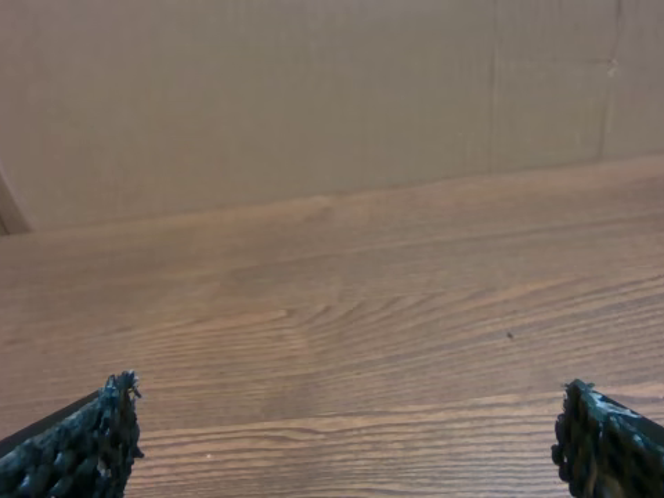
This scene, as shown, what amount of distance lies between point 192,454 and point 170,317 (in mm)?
166

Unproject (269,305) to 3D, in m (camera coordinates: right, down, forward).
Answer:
(-0.058, 0.052, 0.422)

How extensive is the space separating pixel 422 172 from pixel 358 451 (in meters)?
0.41

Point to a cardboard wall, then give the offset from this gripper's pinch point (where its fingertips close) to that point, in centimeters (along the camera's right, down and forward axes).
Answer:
(324, 96), offset (-1.2, -22.3, 46.2)

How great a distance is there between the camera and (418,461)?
0.857 ft

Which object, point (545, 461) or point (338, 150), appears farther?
point (338, 150)

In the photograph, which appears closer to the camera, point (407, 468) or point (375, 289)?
point (407, 468)

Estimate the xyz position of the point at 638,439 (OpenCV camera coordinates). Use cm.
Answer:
(4.9, 3.0, 6.9)

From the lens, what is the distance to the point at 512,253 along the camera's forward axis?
42.8cm

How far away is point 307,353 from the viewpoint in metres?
0.36

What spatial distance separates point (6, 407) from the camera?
0.36m

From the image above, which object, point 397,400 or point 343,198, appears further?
point 343,198

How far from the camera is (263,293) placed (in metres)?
0.44

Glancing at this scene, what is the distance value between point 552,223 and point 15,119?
0.67 m

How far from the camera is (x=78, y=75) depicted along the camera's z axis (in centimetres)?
56.2

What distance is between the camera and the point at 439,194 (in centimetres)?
56.7

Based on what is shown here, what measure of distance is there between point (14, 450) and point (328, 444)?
0.787 ft

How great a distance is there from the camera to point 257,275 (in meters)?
0.47
